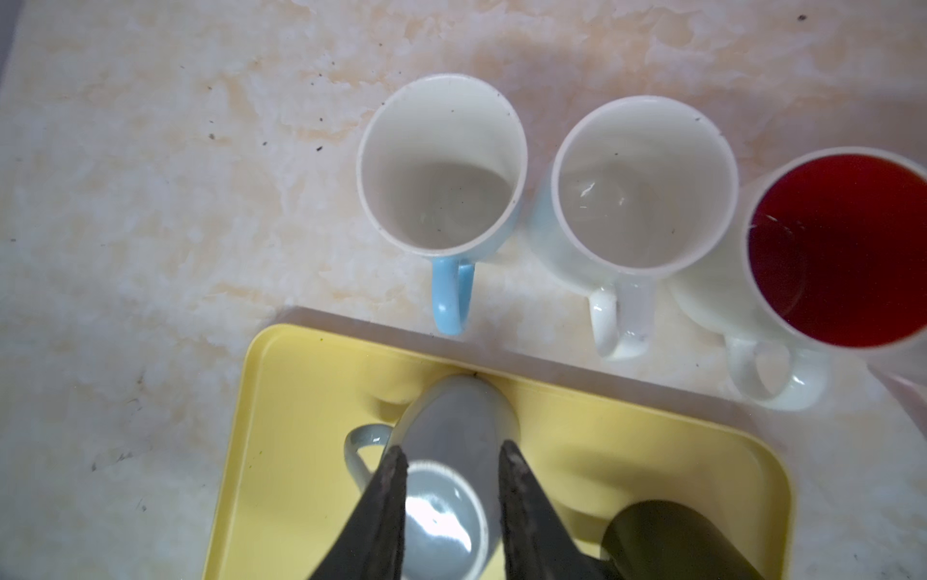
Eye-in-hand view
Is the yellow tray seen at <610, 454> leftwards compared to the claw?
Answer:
No
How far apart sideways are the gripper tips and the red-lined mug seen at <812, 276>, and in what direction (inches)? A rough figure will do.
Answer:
Right: 8in
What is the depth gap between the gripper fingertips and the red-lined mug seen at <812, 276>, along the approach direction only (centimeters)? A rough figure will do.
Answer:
Roughly 11cm
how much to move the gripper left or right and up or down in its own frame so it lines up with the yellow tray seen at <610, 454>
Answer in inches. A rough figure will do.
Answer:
Right: 4in, then down: 4in
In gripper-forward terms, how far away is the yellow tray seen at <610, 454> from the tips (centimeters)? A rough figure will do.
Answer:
Roughly 8cm
